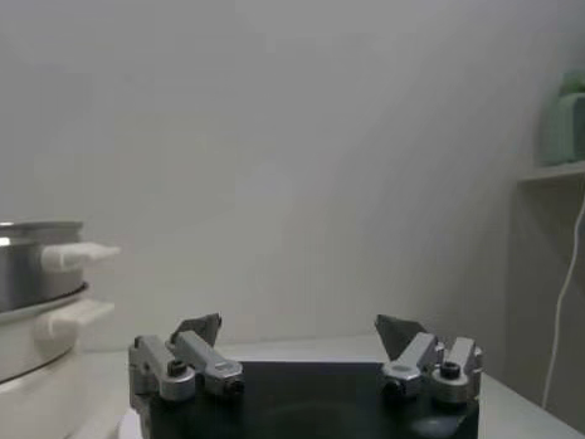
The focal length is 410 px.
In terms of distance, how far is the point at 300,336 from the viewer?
758 mm

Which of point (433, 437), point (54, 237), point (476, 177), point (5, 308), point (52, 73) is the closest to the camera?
point (433, 437)

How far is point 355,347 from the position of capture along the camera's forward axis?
0.688 metres

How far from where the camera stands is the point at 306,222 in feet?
2.489

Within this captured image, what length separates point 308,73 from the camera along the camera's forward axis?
2.477 feet

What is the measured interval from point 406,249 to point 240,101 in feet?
1.361

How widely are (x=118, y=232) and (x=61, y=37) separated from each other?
34.5 centimetres

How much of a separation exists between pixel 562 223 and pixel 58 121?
97.8cm

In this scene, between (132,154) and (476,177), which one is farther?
(476,177)

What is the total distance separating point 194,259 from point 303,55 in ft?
1.371

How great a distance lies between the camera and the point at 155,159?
712mm

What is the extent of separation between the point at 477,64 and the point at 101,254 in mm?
757

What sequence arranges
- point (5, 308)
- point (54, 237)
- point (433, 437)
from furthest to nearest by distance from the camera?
1. point (54, 237)
2. point (5, 308)
3. point (433, 437)

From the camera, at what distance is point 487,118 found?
81.5cm

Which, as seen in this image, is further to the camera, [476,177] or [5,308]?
[476,177]

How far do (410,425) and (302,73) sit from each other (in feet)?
2.315

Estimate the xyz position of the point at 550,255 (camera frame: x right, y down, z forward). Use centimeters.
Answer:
(52.3, 7.4, 84.7)

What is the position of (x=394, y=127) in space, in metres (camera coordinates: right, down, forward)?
(0.191, -0.173, 0.784)

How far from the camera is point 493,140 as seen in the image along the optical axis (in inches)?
32.25

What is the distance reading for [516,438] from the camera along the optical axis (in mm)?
403

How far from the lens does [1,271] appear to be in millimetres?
338

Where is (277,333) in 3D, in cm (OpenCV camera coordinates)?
(-2.9, 21.0, 75.2)

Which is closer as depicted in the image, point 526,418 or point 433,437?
point 433,437
